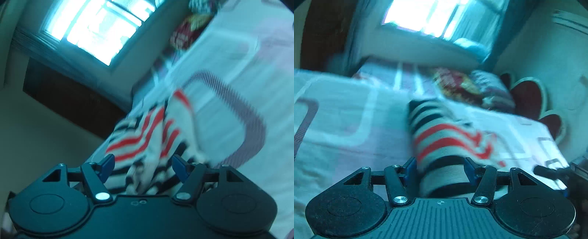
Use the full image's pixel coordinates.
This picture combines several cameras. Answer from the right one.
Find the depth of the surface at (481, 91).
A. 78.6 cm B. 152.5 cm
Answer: B. 152.5 cm
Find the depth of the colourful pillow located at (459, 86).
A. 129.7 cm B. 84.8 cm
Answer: A. 129.7 cm
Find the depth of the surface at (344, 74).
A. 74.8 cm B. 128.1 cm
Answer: B. 128.1 cm
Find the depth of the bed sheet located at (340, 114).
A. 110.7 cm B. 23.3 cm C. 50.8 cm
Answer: B. 23.3 cm
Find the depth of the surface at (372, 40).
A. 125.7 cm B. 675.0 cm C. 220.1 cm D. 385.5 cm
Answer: A. 125.7 cm
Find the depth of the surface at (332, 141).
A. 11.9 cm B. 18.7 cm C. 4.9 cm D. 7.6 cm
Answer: B. 18.7 cm
